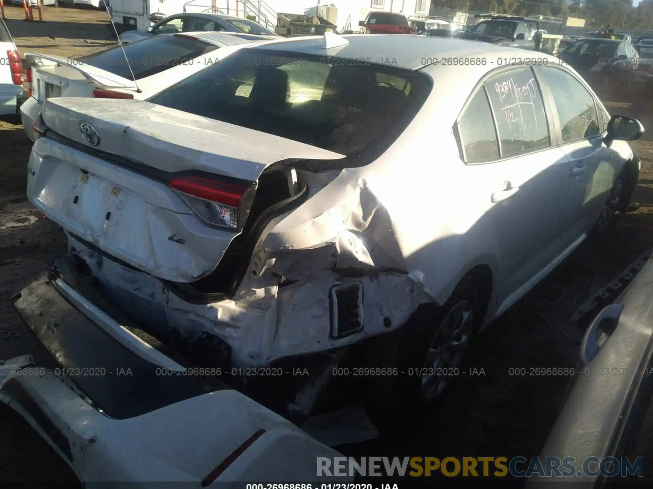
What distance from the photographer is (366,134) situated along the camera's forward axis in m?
2.26

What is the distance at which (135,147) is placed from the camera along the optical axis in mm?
1915

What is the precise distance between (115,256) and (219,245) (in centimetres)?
52

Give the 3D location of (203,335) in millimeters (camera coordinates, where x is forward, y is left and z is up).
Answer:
(2021, 485, -362)

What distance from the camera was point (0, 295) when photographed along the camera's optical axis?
11.1 feet

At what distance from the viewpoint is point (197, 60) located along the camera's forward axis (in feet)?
17.9

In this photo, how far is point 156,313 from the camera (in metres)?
2.16

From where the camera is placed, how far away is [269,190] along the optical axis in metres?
1.94

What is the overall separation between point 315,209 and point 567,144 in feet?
7.43

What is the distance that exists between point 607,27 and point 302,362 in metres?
27.6

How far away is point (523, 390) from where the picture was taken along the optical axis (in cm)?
295

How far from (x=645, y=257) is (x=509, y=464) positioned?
2.93m

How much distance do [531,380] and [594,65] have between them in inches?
583

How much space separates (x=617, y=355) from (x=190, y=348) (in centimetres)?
151

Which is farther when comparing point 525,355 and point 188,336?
point 525,355

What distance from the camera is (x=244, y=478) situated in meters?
1.44

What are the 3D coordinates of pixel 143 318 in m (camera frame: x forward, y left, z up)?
(2.22, 0.79, -0.32)

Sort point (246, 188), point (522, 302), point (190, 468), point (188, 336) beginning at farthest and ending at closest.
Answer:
1. point (522, 302)
2. point (188, 336)
3. point (246, 188)
4. point (190, 468)

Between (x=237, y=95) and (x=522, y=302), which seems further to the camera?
(x=522, y=302)

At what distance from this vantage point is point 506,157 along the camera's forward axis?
8.87ft

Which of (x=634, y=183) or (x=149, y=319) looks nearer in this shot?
(x=149, y=319)

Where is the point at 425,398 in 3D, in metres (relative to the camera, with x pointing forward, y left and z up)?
(2.49, -0.48, -0.75)

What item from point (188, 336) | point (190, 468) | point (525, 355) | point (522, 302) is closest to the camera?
point (190, 468)
